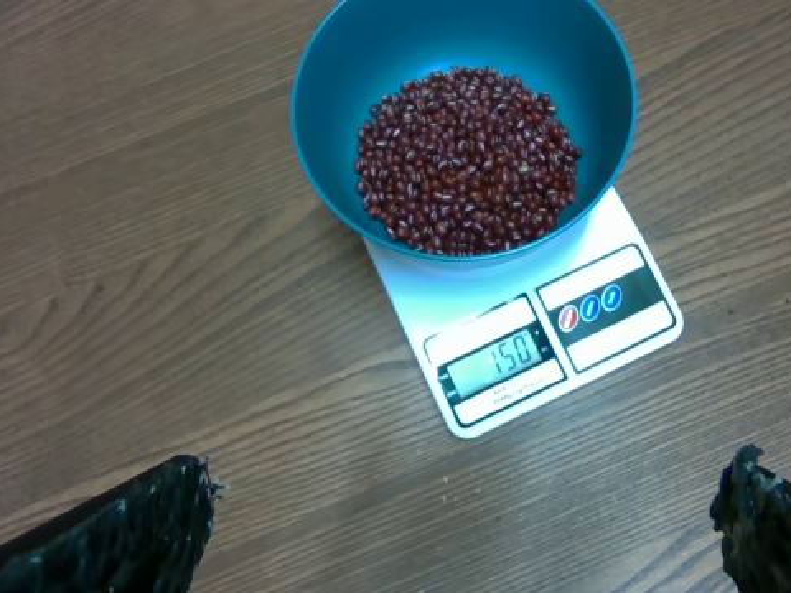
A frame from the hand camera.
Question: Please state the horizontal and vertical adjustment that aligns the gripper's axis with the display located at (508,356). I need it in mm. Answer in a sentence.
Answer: It's 22 millimeters right and 96 millimeters down in the gripper's frame.

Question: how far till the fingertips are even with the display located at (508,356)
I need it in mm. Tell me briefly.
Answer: Around 195 millimeters forward.

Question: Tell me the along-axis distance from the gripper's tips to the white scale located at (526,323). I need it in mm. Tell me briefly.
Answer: Close to 205 millimeters.

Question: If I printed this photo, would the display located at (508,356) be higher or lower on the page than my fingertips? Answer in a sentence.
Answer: The display located at (508,356) is higher in the photo.

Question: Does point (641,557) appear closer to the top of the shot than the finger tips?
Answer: No.

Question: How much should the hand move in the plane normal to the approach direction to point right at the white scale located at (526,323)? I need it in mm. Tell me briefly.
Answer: The gripper should go 32 millimeters right and 80 millimeters down.

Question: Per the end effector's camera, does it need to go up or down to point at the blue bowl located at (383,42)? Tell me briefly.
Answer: Up, toward the blue bowl.

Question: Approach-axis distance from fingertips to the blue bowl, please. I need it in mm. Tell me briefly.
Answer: 266 millimeters along the approach axis.

